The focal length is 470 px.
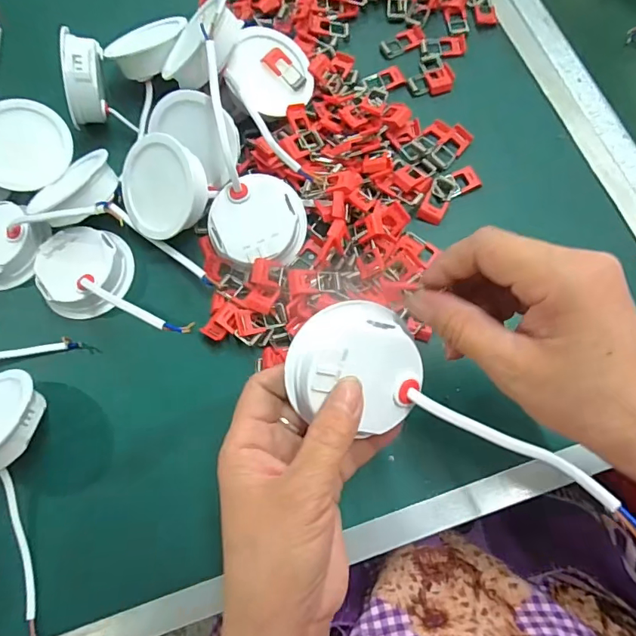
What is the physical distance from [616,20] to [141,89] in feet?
1.380

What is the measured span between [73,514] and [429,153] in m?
0.367

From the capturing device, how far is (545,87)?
37.5 cm

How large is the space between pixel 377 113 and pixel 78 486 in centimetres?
35.3

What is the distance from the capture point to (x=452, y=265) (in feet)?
0.705

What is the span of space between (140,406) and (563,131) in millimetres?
381

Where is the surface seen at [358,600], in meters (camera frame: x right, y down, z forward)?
(0.029, 0.203, 0.337)

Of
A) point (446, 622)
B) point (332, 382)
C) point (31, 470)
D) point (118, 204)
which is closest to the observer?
point (332, 382)

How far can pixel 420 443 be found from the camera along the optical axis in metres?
0.313

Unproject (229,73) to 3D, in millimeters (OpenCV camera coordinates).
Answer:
(-66, -181, 346)

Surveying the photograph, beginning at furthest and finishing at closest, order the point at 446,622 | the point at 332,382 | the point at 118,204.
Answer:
1. the point at 118,204
2. the point at 446,622
3. the point at 332,382

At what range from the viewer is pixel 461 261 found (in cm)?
21.1

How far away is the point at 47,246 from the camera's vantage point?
1.146ft

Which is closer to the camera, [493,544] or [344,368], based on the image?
[344,368]

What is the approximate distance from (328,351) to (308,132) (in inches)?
8.59

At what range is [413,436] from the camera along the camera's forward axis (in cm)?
31.4

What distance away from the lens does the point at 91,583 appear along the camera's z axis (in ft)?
1.006

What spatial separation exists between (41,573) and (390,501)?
23.2cm

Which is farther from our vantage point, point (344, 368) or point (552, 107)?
point (552, 107)

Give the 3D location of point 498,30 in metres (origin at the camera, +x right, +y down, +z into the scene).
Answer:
(0.153, -0.244, 0.397)

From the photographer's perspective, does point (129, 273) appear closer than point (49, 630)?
No

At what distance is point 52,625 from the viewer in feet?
0.967

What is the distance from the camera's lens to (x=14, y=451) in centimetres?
29.5
